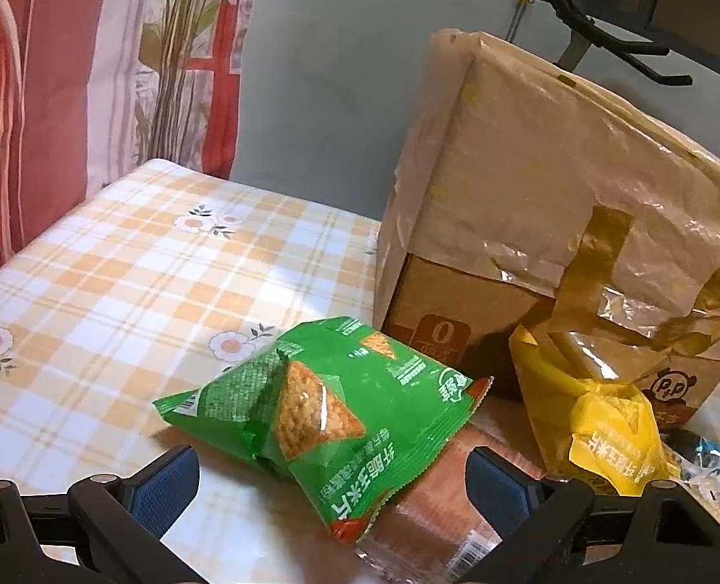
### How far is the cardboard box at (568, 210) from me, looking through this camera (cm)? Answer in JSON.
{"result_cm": 26.1}

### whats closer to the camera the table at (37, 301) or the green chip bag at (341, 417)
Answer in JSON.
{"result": "green chip bag"}

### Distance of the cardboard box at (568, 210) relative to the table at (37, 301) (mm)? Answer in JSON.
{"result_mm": 360}

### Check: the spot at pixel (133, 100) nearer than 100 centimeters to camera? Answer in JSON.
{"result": true}

